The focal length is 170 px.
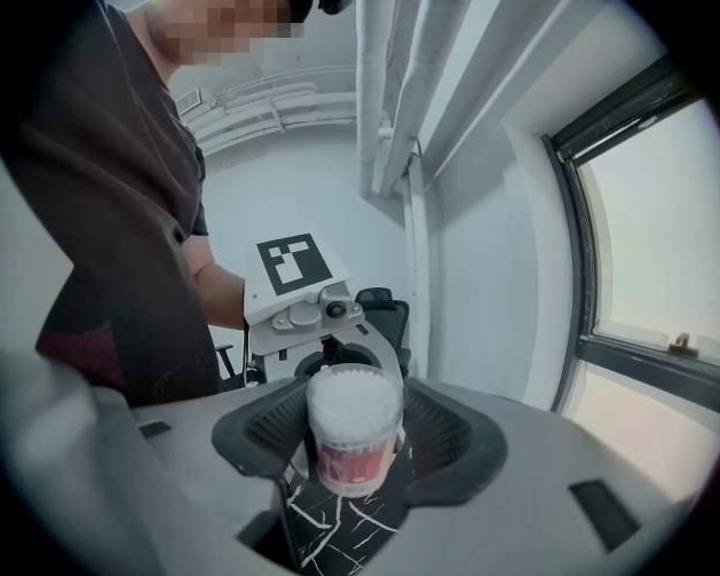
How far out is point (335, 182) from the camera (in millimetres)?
1491

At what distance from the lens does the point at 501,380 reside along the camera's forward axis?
0.543m

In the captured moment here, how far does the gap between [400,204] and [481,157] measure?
3.060 ft

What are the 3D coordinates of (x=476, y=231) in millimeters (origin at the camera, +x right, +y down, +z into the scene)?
(572, -278, 739)

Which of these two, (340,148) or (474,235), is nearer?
(474,235)

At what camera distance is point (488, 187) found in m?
0.605

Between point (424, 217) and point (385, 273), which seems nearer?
point (424, 217)

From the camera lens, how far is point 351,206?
1.496 m

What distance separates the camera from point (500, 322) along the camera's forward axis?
0.594 meters

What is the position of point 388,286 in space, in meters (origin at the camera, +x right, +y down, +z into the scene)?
(0.250, -0.010, 1.497)

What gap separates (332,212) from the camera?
4.906ft

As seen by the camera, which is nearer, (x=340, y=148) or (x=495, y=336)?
(x=495, y=336)

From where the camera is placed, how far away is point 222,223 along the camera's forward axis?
4.871ft

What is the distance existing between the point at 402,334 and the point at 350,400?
123.2 cm

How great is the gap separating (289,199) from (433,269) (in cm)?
143.0

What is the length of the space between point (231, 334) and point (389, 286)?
162.2cm

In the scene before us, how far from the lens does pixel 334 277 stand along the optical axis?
0.142m

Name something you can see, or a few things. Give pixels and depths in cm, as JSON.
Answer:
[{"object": "red label", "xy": [350, 452], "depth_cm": 7.3}]
